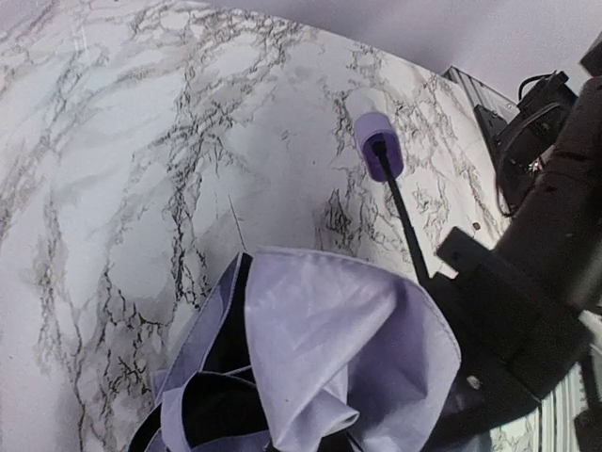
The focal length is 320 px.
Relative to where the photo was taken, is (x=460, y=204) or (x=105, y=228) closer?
(x=105, y=228)

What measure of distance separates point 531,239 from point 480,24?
0.515 meters

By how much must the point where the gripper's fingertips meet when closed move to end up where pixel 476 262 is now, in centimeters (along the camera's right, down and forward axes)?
(5.5, -4.3, 0.2)

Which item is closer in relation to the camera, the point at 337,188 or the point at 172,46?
the point at 337,188

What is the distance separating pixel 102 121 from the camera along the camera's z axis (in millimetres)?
225

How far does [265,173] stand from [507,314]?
199 millimetres

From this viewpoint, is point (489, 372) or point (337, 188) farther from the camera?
point (337, 188)

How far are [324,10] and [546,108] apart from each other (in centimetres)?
36.5

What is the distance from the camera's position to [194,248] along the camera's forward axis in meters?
0.200

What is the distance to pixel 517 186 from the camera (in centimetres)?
35.4

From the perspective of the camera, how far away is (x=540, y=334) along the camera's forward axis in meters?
0.075

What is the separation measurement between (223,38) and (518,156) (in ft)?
1.333

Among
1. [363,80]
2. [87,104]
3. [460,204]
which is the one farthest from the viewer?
[363,80]

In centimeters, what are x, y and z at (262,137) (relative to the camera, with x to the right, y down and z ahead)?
(-3.8, -8.1, 26.2)

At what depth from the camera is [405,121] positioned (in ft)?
1.105

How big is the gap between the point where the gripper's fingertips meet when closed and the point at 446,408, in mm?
62

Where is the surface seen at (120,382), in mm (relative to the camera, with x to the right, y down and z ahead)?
(-107, 86, 147)

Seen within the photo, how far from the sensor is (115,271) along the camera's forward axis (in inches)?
6.93

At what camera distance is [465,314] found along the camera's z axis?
103 mm

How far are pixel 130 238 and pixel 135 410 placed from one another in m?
0.109

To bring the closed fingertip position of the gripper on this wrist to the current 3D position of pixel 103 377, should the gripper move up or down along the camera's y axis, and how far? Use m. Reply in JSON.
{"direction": "down", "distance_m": 0.030}

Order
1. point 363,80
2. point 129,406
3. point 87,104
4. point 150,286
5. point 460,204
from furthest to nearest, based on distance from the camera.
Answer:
point 363,80, point 460,204, point 87,104, point 150,286, point 129,406

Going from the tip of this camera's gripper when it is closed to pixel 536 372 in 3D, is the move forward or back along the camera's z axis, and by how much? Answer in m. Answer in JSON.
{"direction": "back", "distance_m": 0.018}

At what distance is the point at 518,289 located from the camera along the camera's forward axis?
8.2cm

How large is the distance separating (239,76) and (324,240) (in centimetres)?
19.6

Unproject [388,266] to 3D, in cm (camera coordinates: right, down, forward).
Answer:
(6.1, 2.5, 23.5)

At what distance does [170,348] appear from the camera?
16.6 centimetres
